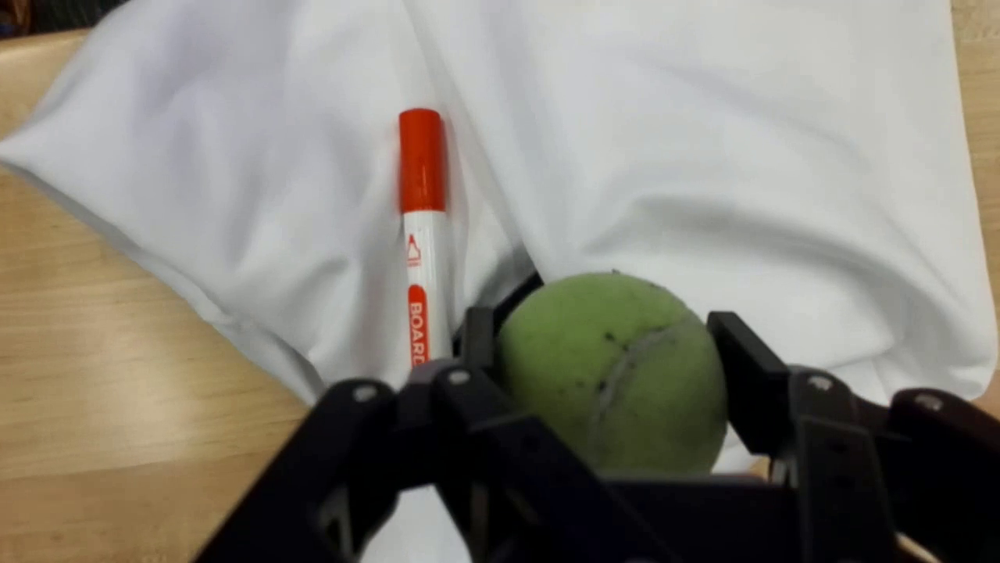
### What gripper opening do I need for the red cap?
0.015 meters

### How long would the red cap be if I held it up to a ruler?
0.037 meters

### Work out how far the green tennis ball at (617, 384) is from the red cap at (422, 162).
0.115 meters

